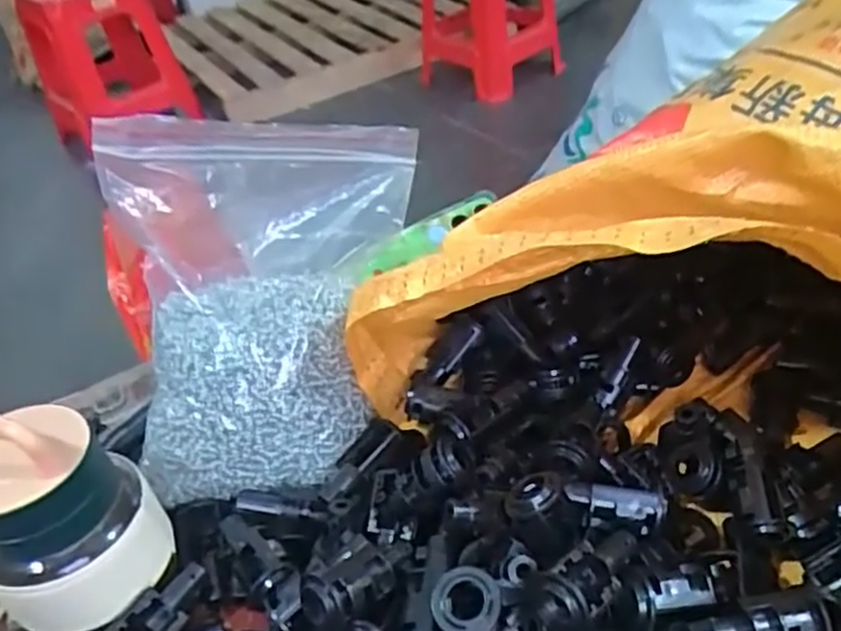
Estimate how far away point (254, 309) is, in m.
0.329
